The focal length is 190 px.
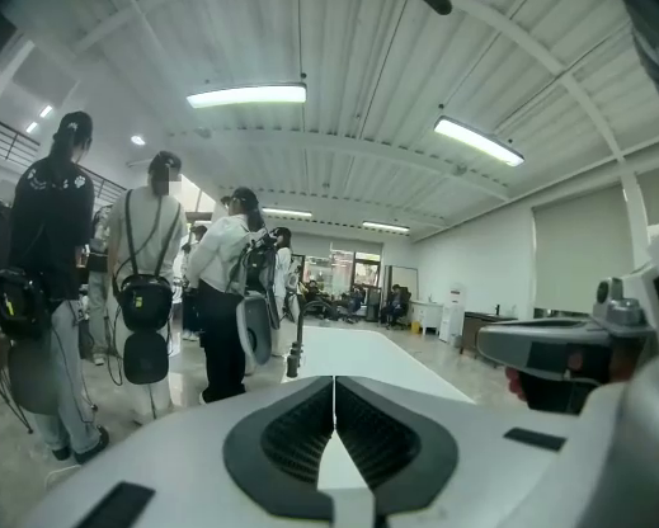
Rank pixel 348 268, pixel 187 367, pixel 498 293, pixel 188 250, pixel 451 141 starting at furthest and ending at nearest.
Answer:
pixel 348 268, pixel 498 293, pixel 188 250, pixel 451 141, pixel 187 367

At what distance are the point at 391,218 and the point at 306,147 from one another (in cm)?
286.2

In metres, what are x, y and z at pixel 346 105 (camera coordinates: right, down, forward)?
(0.185, -1.841, 1.899)

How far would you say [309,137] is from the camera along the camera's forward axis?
2399 mm

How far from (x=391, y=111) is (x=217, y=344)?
283.4 cm

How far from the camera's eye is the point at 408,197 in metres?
3.848

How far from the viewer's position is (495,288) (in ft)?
9.773

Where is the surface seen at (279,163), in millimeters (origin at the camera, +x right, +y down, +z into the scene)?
(-881, -1818, 3205)

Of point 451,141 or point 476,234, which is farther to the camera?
point 476,234

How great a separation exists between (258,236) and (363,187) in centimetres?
313.2

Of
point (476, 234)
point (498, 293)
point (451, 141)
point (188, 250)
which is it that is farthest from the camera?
point (476, 234)

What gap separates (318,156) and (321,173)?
0.484 metres

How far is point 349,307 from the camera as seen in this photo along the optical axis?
16.088 feet

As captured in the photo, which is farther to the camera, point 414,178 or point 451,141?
point 414,178

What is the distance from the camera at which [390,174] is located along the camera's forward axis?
10.405ft

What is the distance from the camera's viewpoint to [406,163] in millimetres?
2479

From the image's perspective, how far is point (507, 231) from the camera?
9.282 feet

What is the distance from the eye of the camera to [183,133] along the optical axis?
2.293 m

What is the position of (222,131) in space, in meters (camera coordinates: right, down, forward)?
(-1.557, -1.979, 2.339)

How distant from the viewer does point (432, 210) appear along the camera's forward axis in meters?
4.212

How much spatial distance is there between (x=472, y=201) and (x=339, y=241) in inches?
129.22

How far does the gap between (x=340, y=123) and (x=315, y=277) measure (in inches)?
142.07

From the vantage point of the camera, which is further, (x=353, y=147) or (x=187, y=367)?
(x=353, y=147)
